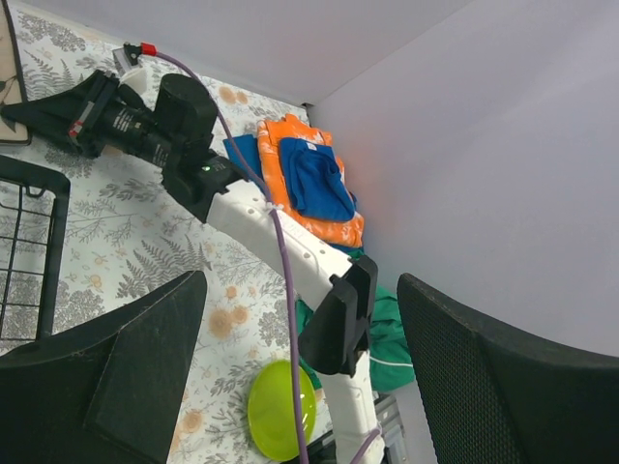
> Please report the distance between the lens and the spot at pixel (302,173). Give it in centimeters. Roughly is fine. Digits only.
73
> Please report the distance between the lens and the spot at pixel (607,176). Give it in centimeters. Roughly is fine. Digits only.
60
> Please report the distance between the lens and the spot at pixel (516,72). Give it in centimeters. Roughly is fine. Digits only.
69
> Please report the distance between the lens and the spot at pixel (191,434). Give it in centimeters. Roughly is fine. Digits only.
51
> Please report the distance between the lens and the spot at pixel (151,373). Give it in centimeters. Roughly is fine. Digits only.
10
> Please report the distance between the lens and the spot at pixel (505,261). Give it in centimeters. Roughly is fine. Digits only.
71
